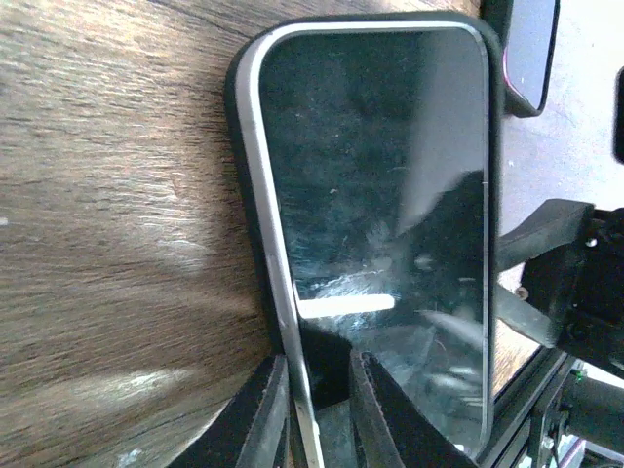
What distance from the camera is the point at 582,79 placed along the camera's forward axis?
32.5 centimetres

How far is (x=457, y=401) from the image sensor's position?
128mm

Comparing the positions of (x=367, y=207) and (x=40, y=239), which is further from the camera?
(x=367, y=207)

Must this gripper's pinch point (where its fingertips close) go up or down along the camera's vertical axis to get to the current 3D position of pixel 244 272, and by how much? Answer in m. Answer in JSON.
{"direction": "up", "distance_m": 0.026}

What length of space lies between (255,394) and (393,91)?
7.0 cm

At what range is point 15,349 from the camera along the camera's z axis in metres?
0.06

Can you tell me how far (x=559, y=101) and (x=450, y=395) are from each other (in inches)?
10.11

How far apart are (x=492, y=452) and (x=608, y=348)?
15.8cm

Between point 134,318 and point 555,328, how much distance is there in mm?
173

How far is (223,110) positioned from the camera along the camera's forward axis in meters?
0.08

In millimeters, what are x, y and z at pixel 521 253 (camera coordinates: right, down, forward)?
(78, 6, 144)

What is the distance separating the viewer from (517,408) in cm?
30.9

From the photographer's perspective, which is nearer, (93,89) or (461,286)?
(93,89)

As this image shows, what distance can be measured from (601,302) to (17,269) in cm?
20.3

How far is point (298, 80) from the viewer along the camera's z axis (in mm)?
74

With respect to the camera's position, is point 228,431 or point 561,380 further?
point 561,380

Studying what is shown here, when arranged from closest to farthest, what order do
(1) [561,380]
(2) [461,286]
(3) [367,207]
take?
(3) [367,207] → (2) [461,286] → (1) [561,380]

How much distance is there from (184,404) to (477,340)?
0.09 meters

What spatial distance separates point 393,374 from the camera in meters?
0.11

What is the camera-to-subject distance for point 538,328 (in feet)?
0.53

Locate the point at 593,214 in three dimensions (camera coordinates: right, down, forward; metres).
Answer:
(0.122, -0.010, 0.166)

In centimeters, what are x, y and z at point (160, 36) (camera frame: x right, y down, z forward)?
(-3.0, -3.8, 7.2)

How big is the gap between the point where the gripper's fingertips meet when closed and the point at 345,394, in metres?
0.01

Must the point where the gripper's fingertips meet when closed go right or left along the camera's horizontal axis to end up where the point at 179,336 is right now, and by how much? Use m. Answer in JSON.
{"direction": "left", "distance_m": 0.030}

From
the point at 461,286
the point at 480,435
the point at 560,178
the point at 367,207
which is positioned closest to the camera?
the point at 367,207

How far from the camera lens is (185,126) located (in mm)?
78

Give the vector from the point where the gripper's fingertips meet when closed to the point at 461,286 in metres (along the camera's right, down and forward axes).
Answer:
(0.044, -0.020, 0.021)
